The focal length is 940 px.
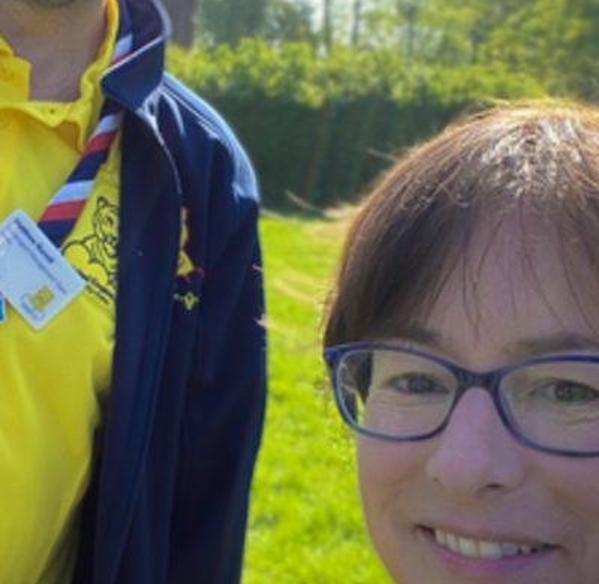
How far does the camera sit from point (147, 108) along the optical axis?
2.04 meters

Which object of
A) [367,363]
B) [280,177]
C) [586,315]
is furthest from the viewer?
[280,177]

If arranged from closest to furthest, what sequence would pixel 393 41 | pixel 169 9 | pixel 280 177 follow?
pixel 169 9
pixel 280 177
pixel 393 41

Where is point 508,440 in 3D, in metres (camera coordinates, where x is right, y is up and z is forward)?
(0.26, -0.18, 1.24)

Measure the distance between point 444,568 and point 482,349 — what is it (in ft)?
0.98

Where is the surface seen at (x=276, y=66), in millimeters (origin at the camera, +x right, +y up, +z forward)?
(-494, 4946, 20295)

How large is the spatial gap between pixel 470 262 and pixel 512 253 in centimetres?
6

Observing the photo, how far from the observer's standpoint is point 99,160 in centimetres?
201

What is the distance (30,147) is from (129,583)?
94cm

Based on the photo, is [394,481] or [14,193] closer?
[394,481]

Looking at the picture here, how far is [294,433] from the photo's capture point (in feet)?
20.6

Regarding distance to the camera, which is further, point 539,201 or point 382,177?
point 382,177

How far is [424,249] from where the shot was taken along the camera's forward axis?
137 centimetres

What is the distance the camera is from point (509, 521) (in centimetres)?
124

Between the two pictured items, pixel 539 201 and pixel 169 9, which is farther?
pixel 169 9

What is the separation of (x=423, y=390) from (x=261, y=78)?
1920cm

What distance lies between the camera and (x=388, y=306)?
142 cm

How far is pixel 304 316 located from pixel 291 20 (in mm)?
36202

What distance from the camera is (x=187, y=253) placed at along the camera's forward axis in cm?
207

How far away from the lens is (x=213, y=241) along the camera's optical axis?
2150 mm

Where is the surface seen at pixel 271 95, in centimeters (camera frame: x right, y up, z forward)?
(-58, 418, 1966)

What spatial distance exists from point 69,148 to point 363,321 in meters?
0.92

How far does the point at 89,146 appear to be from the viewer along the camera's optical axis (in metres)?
2.01
